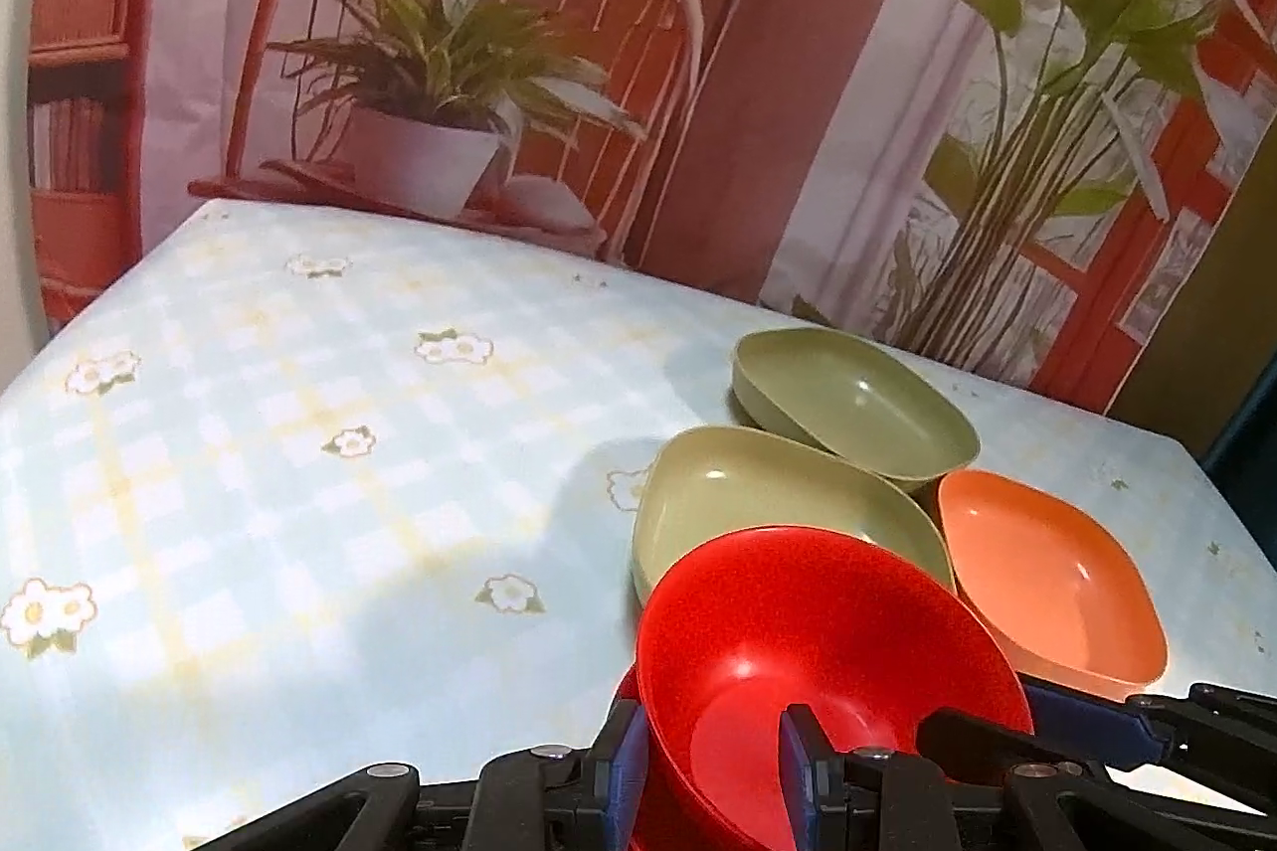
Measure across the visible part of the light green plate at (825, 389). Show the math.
Actual size: about 15.4 cm
Opposite edges: (735, 350), (977, 455)
Size in the image = sqrt((977 - 735)^2 + (455 - 350)^2) = 264 px
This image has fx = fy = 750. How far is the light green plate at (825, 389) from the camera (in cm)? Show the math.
Depth = focal length * actual size / size in the image = 750 * 15.4 / 264 = 43.8 cm
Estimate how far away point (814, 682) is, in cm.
21.5
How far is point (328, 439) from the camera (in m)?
0.303
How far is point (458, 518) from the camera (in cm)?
29.4
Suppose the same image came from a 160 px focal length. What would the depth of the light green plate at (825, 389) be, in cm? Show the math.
Depth = focal length * actual size / size in the image = 160 * 15.4 / 264 = 9.3 cm
